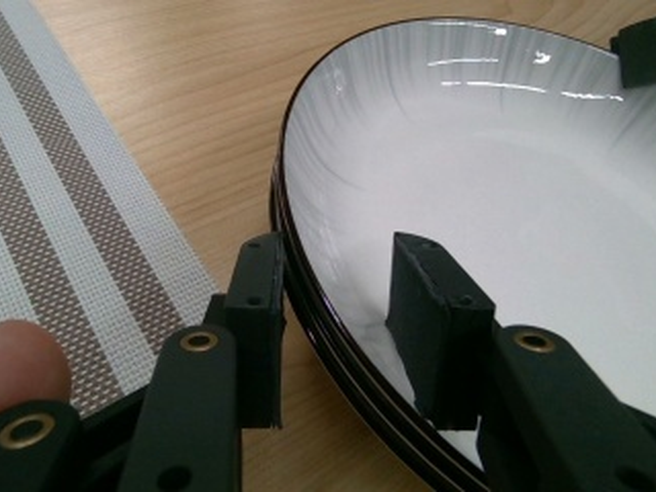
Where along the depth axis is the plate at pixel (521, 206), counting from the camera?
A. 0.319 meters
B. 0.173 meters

B. 0.173 meters

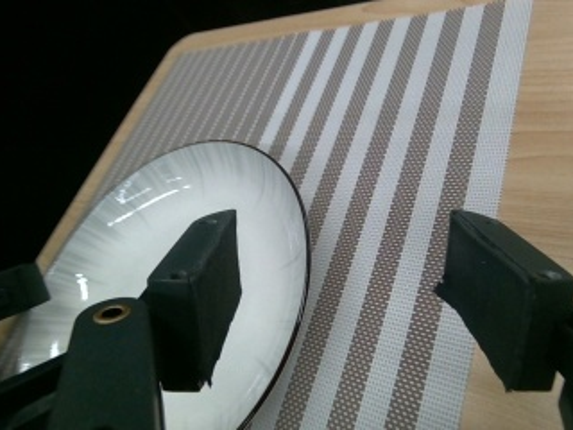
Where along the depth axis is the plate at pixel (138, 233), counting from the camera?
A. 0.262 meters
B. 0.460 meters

A. 0.262 meters

